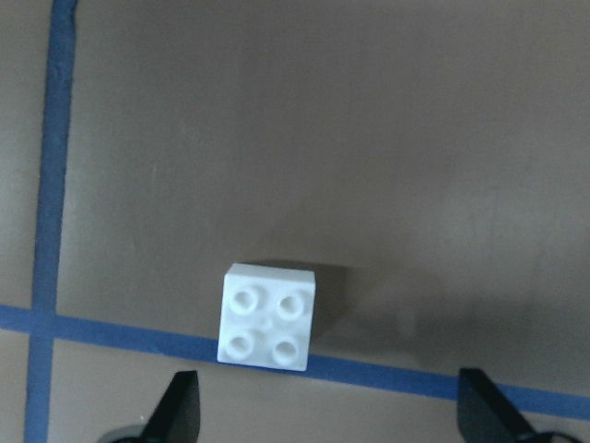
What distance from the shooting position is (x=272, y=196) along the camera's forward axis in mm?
166

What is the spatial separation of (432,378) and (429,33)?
0.442 ft

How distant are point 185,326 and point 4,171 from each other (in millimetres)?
94

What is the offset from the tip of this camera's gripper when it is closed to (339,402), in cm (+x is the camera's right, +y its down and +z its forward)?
(0.5, 1.7, 1.6)

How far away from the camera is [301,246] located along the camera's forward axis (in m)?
0.169

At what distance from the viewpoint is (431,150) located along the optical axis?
0.535 feet

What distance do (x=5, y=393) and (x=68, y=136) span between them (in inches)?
4.39

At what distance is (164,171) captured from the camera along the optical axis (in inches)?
6.52

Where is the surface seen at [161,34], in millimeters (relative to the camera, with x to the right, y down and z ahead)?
(-51, -70, 159)

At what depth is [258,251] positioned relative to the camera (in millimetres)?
170

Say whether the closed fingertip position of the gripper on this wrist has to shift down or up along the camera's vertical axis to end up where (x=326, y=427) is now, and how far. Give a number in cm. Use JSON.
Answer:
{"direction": "down", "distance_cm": 2.8}

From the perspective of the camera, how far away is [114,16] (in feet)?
0.520

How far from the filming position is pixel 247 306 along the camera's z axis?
153 mm

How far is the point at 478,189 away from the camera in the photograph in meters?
0.165

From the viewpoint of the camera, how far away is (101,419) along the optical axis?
17.9 centimetres

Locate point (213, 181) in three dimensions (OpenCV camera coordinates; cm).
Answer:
(-3.3, -1.5, 16.6)

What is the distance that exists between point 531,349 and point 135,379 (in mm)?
162

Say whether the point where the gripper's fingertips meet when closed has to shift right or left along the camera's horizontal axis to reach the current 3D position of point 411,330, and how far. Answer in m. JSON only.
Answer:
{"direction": "right", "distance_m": 0.033}

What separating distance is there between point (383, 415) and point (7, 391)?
15.8 cm

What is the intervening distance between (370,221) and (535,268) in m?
0.068

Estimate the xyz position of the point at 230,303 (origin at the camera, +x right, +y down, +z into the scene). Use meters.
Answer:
(-0.025, 0.029, 0.152)

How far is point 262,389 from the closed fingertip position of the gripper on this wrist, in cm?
3.4
